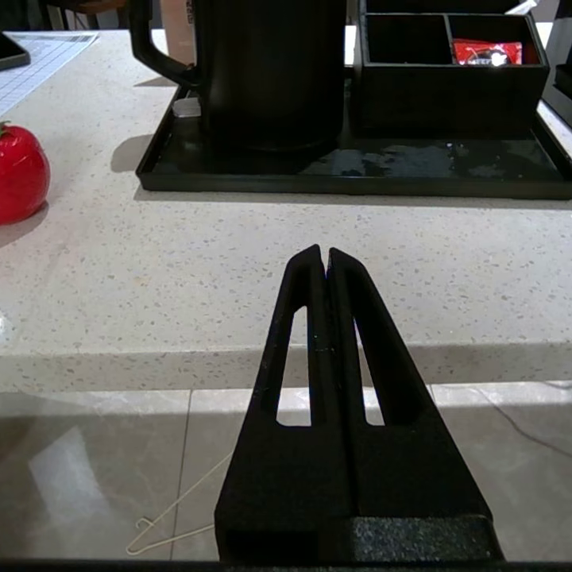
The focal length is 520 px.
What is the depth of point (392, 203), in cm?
41.5
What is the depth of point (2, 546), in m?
1.103
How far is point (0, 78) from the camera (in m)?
0.624
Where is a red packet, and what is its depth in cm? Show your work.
Pixel: (479, 52)
Opposite edges: (455, 52), (521, 55)
Span in pixels = √((521 − 455)² + (55 − 52)²) = 66 px
Physical span ≈ 6.2 cm
Distance from the camera = focal length × physical span ÷ span in pixels = 520 × 6.2 ÷ 66 = 48.8 cm
